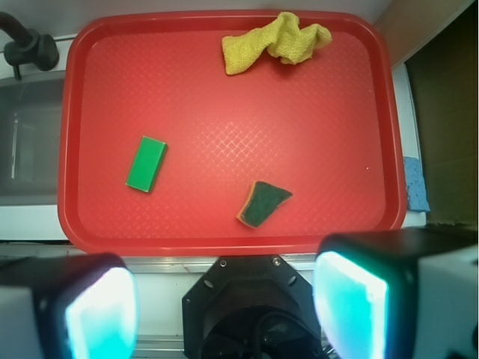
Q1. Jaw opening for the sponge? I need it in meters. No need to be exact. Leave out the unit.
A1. 0.03

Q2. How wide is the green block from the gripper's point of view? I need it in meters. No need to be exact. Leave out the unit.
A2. 0.03

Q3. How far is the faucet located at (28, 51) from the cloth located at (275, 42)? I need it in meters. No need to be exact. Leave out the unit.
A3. 0.31

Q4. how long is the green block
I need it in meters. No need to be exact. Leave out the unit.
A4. 0.06

